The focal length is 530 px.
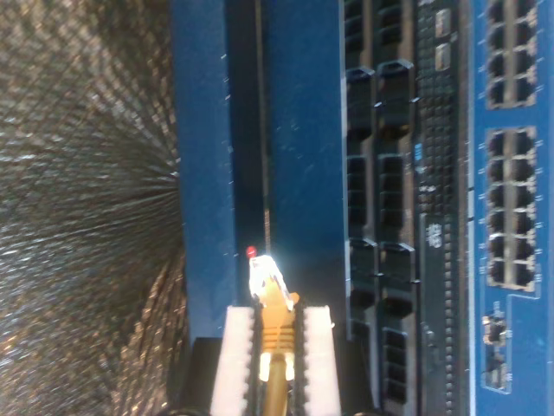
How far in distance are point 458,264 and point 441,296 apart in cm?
2.3

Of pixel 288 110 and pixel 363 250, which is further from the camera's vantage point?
pixel 288 110

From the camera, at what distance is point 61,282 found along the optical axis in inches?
13.09

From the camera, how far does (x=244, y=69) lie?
0.444m

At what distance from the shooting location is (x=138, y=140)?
1.181 feet

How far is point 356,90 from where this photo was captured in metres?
0.346

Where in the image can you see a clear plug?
[267,279]

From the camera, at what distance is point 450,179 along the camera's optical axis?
302mm

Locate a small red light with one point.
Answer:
(251, 251)

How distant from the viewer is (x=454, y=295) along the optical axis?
0.307m

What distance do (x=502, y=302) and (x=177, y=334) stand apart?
0.223 meters

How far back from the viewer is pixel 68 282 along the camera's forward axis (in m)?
0.336

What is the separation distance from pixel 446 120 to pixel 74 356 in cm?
27.2

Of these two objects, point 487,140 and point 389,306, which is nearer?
point 487,140

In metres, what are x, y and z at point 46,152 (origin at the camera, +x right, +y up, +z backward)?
(-0.143, 0.033, -0.320)

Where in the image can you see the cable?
(277, 351)

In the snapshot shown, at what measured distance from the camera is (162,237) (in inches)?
14.95

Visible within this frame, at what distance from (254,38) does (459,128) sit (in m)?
0.205

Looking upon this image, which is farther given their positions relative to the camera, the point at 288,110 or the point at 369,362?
the point at 288,110

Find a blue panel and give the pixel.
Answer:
(299, 130)

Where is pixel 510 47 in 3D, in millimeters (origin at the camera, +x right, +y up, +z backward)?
(120, 84, -280)
